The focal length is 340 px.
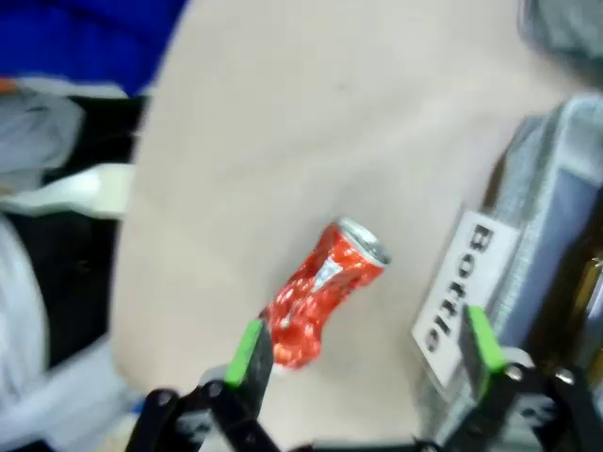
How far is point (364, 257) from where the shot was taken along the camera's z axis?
21.8 centimetres

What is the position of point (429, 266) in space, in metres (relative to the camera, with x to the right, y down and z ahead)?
(0.100, 0.027, 0.254)

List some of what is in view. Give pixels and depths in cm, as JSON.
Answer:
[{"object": "red can", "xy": [319, 294], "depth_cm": 24.1}]

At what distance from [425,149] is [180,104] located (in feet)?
0.746

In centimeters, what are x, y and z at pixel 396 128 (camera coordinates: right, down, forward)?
(7.3, -7.9, 25.0)

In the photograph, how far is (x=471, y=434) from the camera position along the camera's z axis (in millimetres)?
68

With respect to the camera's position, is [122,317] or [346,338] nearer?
[346,338]

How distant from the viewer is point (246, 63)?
279 millimetres

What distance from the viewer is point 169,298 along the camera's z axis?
32.5 centimetres

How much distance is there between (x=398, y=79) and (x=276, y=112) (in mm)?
104

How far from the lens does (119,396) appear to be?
16.51 inches

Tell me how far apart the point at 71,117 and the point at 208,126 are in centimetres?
76.6

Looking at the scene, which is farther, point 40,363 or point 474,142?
point 40,363

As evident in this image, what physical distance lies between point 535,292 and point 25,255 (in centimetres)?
55.2

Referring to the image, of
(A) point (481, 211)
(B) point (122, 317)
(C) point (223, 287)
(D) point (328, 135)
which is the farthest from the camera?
(B) point (122, 317)

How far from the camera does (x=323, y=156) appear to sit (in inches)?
10.56

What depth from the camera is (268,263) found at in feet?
0.952

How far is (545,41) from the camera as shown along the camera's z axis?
0.642 ft
